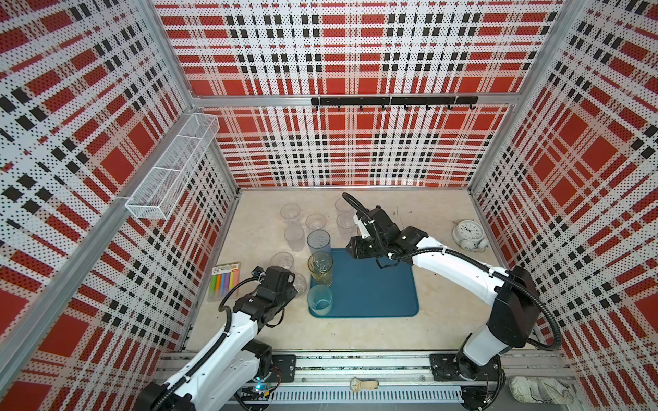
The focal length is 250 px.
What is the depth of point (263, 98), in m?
0.916
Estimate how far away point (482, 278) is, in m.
0.470
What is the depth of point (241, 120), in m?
0.986
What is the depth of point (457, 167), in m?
1.187
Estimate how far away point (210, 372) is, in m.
0.452
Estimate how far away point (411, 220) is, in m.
1.122
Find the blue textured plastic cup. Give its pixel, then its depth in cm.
(318, 240), 94.2 cm
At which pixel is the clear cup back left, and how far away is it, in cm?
(315, 221), 108.1 cm
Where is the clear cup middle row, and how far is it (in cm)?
(315, 221), 108.2 cm
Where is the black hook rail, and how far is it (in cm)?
(384, 101), 89.6 cm
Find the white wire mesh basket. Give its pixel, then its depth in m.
(160, 191), 0.707 m
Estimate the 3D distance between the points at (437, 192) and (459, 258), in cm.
78.7
